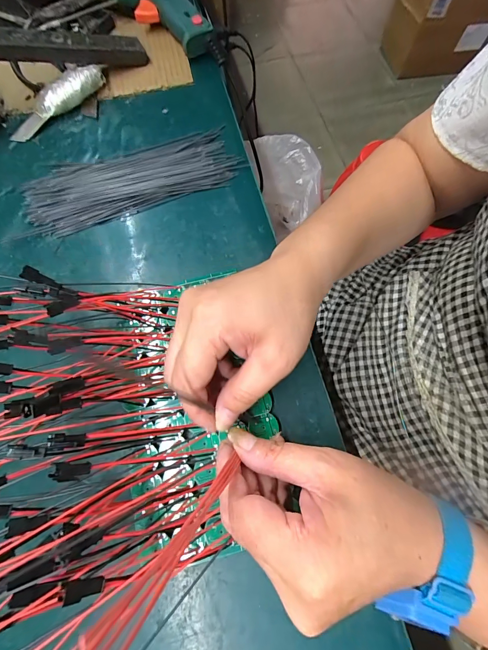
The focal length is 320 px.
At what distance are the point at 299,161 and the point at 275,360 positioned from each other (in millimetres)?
595

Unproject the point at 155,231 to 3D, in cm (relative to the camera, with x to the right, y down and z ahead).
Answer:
(-8.5, -9.0, 30.1)

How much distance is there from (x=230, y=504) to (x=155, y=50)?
49.5 centimetres

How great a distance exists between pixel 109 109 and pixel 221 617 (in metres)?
0.478

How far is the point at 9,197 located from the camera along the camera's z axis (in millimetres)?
319

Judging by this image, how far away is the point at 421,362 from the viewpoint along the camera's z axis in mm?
297

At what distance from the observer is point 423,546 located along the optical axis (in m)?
0.154

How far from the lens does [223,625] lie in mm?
202

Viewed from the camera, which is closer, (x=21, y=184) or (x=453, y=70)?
(x=21, y=184)

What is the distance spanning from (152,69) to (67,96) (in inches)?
4.19

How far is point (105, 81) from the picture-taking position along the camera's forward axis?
354 millimetres

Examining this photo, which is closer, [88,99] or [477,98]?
[477,98]

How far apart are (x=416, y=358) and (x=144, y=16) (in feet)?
1.661

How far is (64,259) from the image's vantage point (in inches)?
11.78

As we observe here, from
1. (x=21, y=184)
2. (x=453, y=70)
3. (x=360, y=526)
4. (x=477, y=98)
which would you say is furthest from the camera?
(x=453, y=70)

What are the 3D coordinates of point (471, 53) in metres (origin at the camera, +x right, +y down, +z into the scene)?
(1.043, -1.249, 1.411)

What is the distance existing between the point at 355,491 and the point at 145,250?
0.825 feet

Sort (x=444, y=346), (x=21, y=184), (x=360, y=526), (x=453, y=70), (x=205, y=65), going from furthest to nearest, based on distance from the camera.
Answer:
(x=453, y=70) → (x=205, y=65) → (x=21, y=184) → (x=444, y=346) → (x=360, y=526)

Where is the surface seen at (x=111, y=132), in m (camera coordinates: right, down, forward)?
(-0.143, -0.209, 0.337)

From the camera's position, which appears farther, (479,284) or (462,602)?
(479,284)

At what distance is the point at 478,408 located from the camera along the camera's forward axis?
0.844 ft

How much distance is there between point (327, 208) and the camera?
244mm

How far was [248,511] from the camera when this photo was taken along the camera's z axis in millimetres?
152
